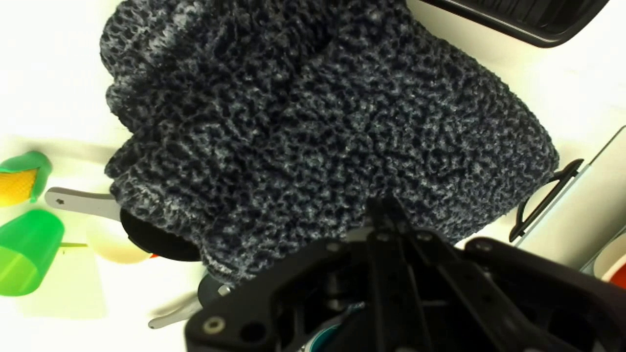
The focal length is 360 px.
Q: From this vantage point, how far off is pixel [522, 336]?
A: 0.074 m
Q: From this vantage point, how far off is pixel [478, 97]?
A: 0.289 m
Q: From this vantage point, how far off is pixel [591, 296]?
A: 0.096 m
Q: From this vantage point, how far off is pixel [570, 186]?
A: 0.459 m
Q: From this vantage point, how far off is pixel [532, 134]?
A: 0.311 m
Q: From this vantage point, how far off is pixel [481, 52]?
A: 0.381 m
